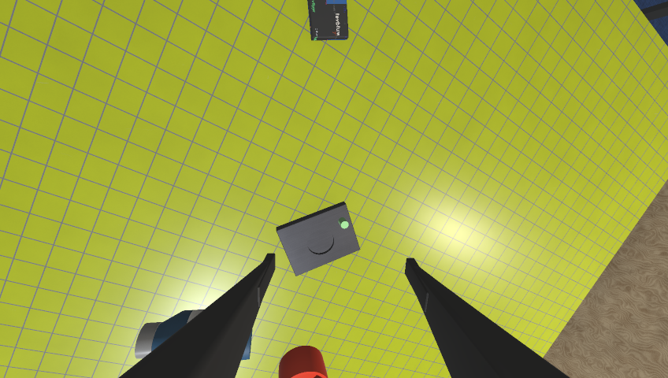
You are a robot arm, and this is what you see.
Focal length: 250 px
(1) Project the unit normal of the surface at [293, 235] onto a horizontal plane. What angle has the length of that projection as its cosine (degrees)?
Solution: 90 deg
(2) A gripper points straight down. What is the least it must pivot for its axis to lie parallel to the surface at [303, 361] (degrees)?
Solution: 2 deg
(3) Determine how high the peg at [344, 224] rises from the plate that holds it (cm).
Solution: 1.1 cm
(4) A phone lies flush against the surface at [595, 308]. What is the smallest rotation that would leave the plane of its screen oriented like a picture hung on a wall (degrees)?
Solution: 0 deg
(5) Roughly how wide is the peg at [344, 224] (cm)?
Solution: 0.9 cm
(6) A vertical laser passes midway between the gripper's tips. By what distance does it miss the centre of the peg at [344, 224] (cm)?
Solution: 2.8 cm
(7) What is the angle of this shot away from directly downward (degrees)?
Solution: 20 deg
